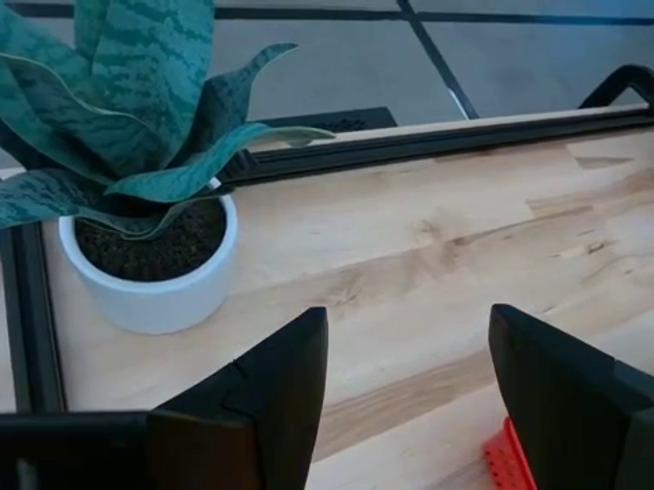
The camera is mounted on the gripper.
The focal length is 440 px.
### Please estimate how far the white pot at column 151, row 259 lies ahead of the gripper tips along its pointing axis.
Looks like 0.14 metres.

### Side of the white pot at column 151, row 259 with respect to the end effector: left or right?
Left, no doubt.

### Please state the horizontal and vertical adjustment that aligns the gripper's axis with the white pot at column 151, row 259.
The gripper should go 0.14 metres to the left and 0.04 metres down.

